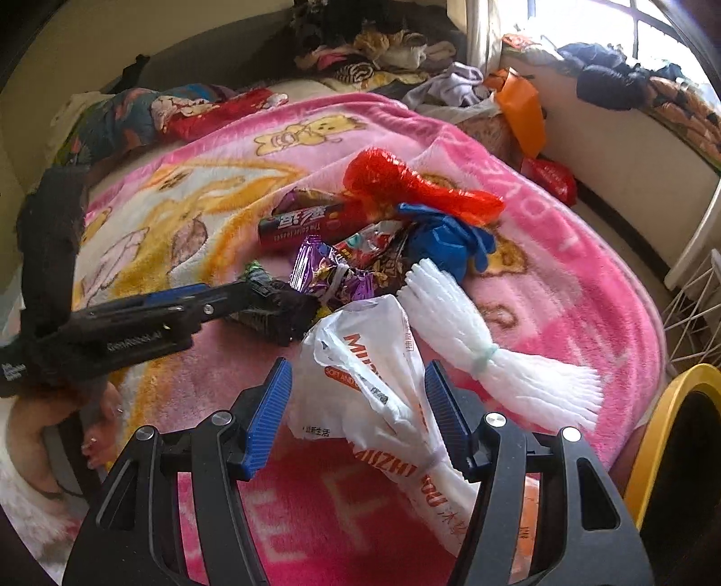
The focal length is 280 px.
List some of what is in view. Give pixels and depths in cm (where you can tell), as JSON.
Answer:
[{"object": "orange bag", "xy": [523, 108], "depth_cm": 90.5}, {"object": "yellow-rimmed bin", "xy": [676, 433]}, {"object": "white foam net", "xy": [473, 343]}, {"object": "white wire rack", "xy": [694, 316]}]

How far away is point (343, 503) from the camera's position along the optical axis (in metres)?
0.114

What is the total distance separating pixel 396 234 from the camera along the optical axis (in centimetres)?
21.2

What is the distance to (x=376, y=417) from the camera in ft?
0.352

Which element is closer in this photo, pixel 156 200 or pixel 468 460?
pixel 468 460

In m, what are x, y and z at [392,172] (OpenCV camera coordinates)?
(0.028, -0.102, 0.213)

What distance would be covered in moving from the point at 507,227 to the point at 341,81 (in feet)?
4.864

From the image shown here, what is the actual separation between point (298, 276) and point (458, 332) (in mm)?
96

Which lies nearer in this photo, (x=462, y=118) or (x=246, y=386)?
(x=246, y=386)

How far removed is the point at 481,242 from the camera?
0.189m

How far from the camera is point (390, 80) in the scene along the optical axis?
1221 mm

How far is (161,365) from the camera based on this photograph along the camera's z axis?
16.8 centimetres

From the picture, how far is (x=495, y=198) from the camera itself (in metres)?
0.192

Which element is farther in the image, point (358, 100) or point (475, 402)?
point (358, 100)

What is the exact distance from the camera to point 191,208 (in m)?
0.323

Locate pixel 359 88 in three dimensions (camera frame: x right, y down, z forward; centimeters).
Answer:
(0.2, -114.5, 122.0)

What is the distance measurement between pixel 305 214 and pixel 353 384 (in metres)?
0.157

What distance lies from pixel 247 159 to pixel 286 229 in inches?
11.20
